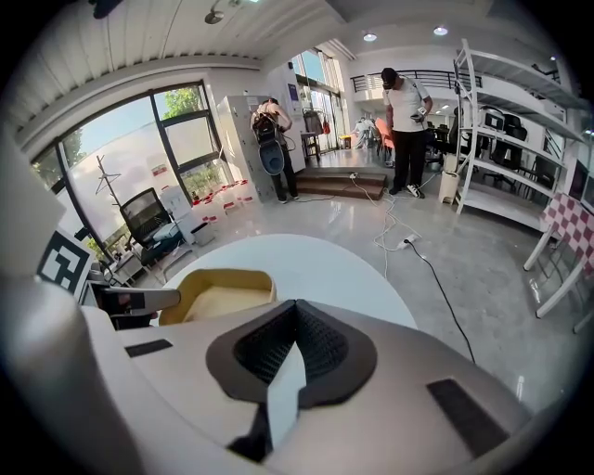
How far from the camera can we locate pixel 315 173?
2.538m

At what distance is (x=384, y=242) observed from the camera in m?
1.099

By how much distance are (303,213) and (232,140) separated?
1.670 metres

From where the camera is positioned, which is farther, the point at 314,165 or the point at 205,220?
the point at 314,165

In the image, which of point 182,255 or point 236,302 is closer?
point 236,302

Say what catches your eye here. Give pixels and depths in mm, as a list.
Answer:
- container (218, 295): 197 mm

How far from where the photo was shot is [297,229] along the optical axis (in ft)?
5.037

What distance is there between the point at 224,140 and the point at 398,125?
8.785 ft

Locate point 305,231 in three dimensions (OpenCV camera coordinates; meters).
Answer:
(0.072, -0.029, 1.478)

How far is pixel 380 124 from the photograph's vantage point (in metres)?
2.049

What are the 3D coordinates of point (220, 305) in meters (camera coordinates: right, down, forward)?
(-0.119, 0.108, 0.182)

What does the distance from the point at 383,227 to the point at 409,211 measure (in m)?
0.527

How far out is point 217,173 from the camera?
2338 mm

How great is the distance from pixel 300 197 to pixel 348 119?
5.379 meters

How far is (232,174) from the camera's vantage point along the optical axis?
2.445m

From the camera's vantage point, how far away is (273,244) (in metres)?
0.306

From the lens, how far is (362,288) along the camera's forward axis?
7.11 inches

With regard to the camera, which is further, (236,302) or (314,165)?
(314,165)
